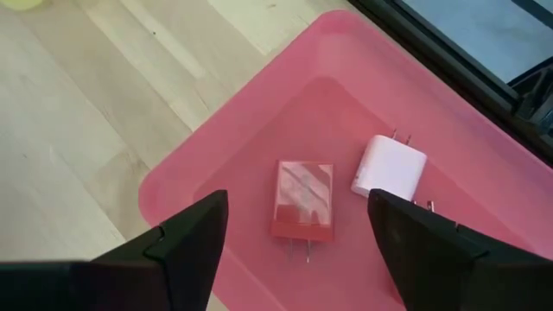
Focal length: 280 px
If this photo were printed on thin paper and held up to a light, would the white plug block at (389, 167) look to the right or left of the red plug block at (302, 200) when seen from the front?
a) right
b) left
a
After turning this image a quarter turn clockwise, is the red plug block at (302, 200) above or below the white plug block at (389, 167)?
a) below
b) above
b
